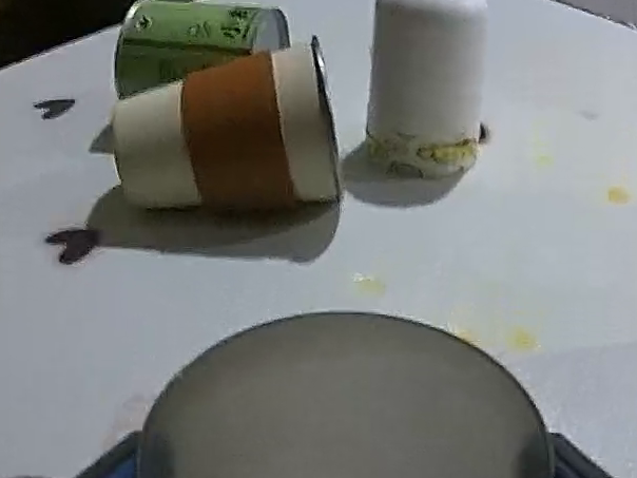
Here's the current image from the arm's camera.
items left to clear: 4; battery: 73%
What is the direct line distance between the brown-banded paper cup at <232, 145> and the thing at <431, 71>, in millimeters? No need to be exact.

111

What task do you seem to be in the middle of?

I seem to be handling or sorting cups and cans on a white tabletop.

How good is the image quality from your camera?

The image is rather soft and low in detail, with dim lighting and visible shadows.

Can you estimate how wide the brown-banded paper cup at <232, 145> actually is, in millimeters? No need to be exact.

70

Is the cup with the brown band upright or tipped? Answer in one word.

Tipped

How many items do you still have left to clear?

4 items

